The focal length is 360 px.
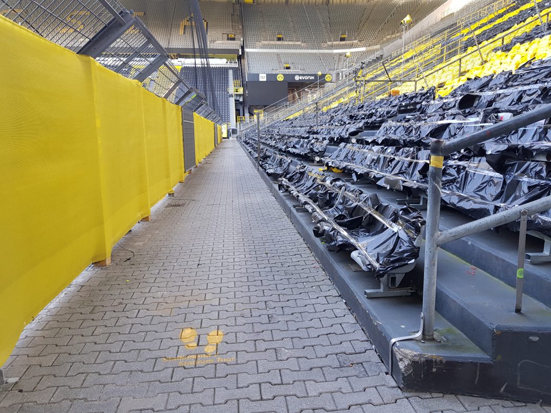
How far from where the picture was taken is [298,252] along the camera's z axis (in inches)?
176

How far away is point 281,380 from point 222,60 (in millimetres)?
58605

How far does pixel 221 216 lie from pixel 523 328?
5.26 m

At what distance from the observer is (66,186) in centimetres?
314

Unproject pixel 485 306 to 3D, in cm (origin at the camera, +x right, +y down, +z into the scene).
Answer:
(118, 57, 205)

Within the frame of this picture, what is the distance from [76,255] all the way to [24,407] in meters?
1.62

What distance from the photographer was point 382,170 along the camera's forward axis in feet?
17.4

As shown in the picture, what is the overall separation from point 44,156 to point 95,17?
175 centimetres

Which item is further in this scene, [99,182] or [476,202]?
[99,182]

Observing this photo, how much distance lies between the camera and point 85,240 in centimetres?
355

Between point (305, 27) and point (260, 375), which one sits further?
point (305, 27)

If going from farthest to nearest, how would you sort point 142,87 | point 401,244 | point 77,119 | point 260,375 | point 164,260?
point 142,87, point 164,260, point 77,119, point 401,244, point 260,375

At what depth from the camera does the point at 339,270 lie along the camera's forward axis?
325 centimetres

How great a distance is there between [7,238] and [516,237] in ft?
11.4

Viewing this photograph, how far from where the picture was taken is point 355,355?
2.34 metres

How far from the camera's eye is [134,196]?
5.26 metres

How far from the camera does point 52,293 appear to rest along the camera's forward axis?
2.88 meters

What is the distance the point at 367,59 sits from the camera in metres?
34.4

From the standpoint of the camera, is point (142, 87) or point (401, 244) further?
point (142, 87)

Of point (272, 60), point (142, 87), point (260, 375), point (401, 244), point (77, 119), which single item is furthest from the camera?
point (272, 60)

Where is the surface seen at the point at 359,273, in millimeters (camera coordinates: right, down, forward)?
(724, 579, 3146)

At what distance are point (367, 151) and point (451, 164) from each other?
2.37 meters

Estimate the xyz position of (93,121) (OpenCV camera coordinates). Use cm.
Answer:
(-185, -87, 369)
